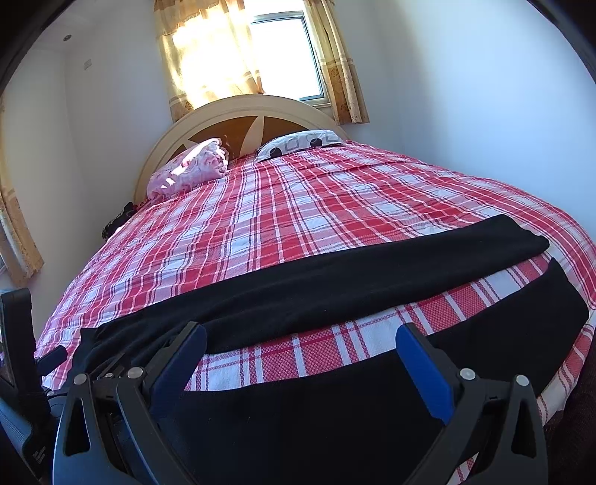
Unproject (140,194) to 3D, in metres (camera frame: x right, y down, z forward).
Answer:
(-1.357, -0.522, 1.537)

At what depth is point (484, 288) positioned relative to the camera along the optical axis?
20.0cm

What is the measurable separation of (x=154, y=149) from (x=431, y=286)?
199.1 cm

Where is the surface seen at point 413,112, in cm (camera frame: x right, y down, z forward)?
(97.8, -124.2, 152.1)

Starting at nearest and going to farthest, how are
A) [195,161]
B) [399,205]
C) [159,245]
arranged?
[399,205]
[159,245]
[195,161]

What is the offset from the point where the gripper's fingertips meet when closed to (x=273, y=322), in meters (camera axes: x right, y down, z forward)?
(-0.031, 0.034, 0.107)

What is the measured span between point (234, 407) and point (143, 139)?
2.04 metres

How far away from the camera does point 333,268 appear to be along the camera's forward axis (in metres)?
0.30

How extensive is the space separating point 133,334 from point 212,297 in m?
0.17

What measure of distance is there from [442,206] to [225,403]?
0.51 metres

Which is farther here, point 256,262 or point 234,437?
point 256,262

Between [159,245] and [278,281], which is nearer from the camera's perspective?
[278,281]

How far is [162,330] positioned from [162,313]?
0.04m

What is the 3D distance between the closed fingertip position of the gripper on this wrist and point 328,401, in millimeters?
93

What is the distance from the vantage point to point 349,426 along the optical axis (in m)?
0.14

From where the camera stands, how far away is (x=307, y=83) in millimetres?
1511

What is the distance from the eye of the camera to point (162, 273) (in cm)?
43.8

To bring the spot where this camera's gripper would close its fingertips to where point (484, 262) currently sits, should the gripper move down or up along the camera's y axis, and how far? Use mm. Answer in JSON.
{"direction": "up", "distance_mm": 29}

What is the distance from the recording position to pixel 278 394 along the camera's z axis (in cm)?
17.7

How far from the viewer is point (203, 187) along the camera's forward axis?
1.10 m

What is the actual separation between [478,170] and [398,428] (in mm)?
1715

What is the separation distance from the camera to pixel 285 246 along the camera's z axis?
0.42 metres

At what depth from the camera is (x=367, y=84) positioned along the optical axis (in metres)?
1.49

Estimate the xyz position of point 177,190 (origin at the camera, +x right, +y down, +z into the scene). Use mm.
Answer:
(-714, -383, 1154)

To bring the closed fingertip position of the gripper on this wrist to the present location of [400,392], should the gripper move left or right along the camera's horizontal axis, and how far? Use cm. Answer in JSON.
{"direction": "right", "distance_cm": 8.1}

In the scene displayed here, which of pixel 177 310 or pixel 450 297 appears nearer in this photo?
pixel 450 297

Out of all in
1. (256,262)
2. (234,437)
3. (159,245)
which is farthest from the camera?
(159,245)
